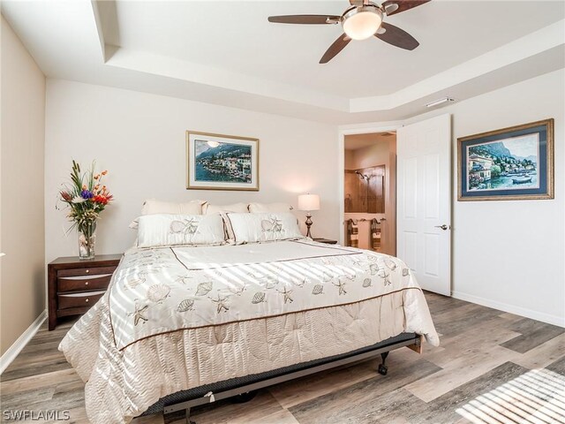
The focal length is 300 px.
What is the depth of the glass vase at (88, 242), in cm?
296.9
